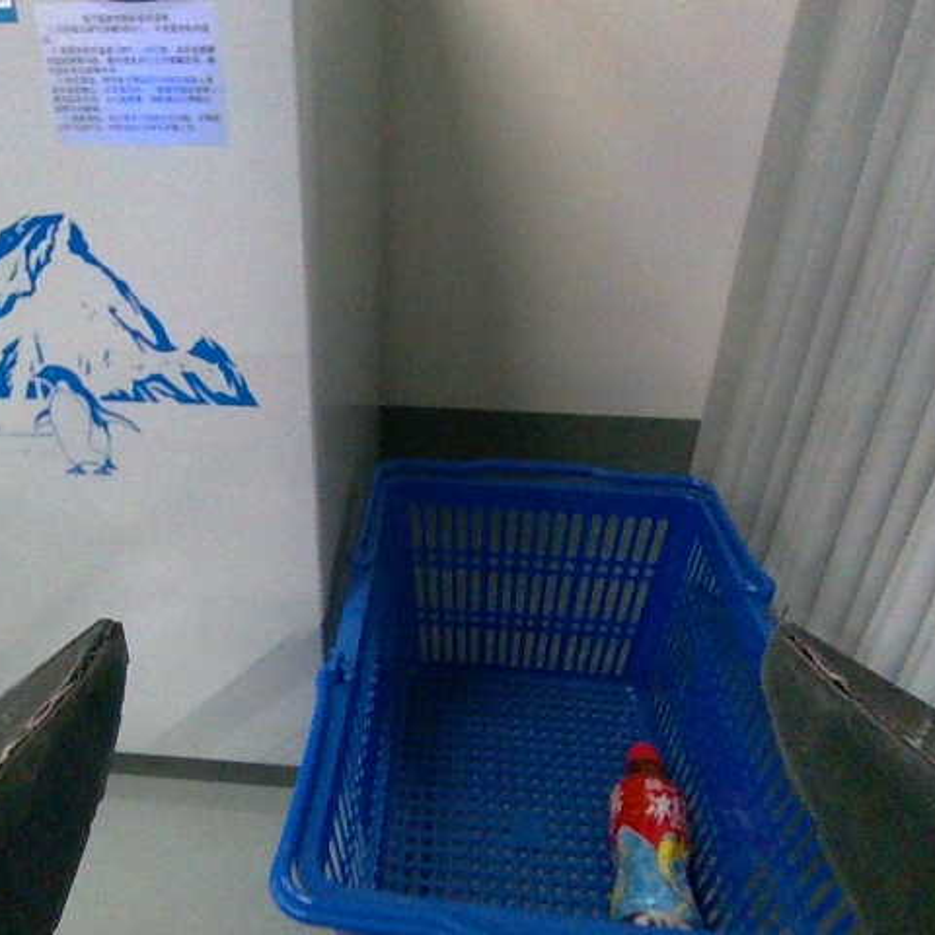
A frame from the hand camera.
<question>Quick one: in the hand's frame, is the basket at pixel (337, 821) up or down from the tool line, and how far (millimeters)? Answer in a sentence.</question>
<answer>Seen from the wrist camera, the basket at pixel (337, 821) sits off the gripper axis vertically, at 373 millimetres down.</answer>
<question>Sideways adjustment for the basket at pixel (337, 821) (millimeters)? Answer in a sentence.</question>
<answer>The left/right displacement of the basket at pixel (337, 821) relative to the tool tip is 33 millimetres to the left.</answer>
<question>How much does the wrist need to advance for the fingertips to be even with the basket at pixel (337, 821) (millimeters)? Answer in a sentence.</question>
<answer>The approach-axis offset between the TCP and the basket at pixel (337, 821) is 245 millimetres.</answer>
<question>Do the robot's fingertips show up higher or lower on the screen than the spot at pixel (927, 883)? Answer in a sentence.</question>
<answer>The robot's fingertips are higher in the shot.</answer>
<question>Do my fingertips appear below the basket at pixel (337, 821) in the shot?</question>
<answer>No.</answer>
